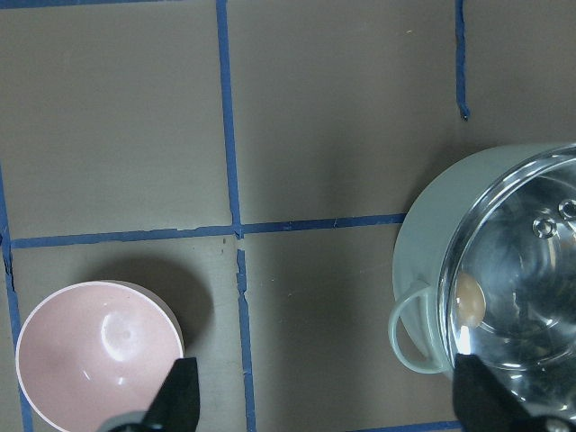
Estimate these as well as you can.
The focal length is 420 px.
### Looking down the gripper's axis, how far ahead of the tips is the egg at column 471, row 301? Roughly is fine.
Approx. 23 centimeters.

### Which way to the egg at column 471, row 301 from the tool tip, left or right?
Should be right.

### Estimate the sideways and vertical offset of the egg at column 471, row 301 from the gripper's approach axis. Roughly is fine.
Move the gripper 16 centimeters to the right and 5 centimeters down.

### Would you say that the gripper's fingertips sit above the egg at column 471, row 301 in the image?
No.

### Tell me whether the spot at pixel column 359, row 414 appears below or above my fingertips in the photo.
In the photo, the spot at pixel column 359, row 414 is below the fingertips.

